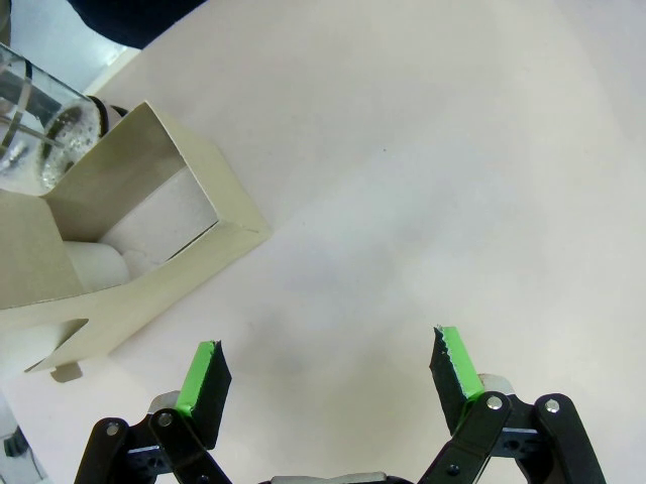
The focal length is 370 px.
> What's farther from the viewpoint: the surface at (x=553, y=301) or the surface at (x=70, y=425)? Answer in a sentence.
It's the surface at (x=70, y=425).
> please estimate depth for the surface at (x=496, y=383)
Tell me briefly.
Depth: 9.9 cm.
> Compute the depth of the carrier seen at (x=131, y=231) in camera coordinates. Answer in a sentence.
I'd say 26.3 cm.
